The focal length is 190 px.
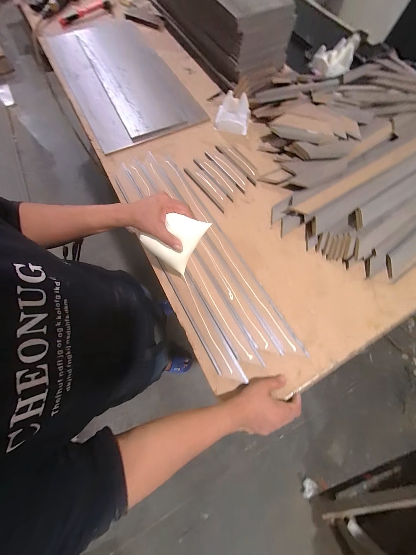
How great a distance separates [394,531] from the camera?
0.895m

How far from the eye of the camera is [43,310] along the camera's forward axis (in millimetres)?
196

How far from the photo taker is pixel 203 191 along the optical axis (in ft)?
1.779

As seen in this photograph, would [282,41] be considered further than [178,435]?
Yes

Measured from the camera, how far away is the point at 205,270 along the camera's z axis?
17.58 inches

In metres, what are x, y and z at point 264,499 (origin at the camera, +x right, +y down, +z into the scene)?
(0.287, 1.127, 0.952)

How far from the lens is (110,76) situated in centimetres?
67.2

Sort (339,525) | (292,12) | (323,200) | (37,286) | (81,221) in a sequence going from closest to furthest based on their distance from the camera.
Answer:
1. (37,286)
2. (81,221)
3. (323,200)
4. (292,12)
5. (339,525)

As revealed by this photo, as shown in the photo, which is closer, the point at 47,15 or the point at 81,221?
the point at 81,221

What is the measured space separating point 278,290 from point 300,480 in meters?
1.178

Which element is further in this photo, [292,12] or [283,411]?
[292,12]

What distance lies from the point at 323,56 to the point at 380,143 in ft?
1.444

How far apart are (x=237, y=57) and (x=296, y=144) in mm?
354

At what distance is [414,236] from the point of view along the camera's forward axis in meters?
0.474

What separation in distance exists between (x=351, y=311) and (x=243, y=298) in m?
0.249

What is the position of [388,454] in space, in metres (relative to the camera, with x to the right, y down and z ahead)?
(0.974, 0.952, 1.008)

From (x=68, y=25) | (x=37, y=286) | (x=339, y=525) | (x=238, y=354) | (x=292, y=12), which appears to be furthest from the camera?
(x=339, y=525)

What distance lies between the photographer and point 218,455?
1036mm

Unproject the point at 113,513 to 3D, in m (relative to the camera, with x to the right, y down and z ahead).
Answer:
(-0.105, 0.261, 0.208)

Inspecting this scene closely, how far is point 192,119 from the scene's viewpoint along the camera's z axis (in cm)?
64.1

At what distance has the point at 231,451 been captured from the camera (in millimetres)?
1037

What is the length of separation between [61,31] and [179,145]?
74.9 centimetres

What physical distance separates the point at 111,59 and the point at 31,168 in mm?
1469
